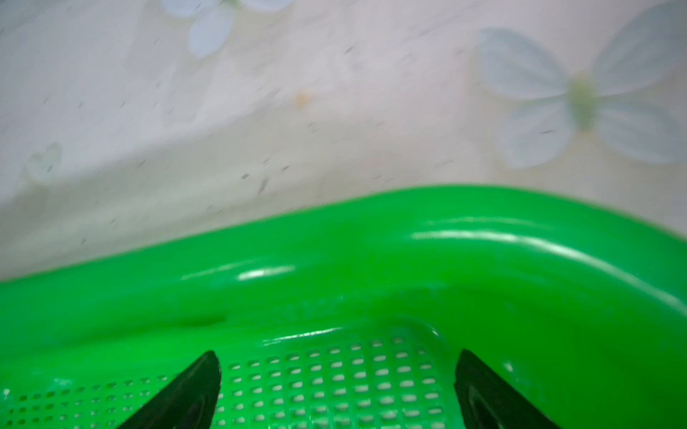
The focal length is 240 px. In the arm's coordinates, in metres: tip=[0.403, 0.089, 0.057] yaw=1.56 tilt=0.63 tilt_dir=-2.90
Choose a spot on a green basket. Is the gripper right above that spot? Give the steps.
Green basket: pixel (320, 333)
Where the gripper would land: (347, 333)
Offset right in the image ≈ -0.015 m
Offset up in the image ≈ 0.000 m
Image right, in the arm's axes = (cos(yaw), sin(yaw)) = (cos(1.56), sin(1.56)) = (0.011, 1.000)
Image up, in the arm's axes = (-sin(yaw), cos(yaw)) = (-1.000, 0.011)
Move = offset right * image right + offset up * image up = -0.015 * (0.011, 1.000) + 0.000 * (-1.000, 0.011) = (0.000, -0.015) m
Target = tip + move = (0.403, 0.089) + (0.000, -0.015) = (0.403, 0.074) m
Distance to move = sqrt(0.000^2 + (-0.015)^2) = 0.015 m
Lined up (within 0.02 m)? 0.015 < 0.02, so yes
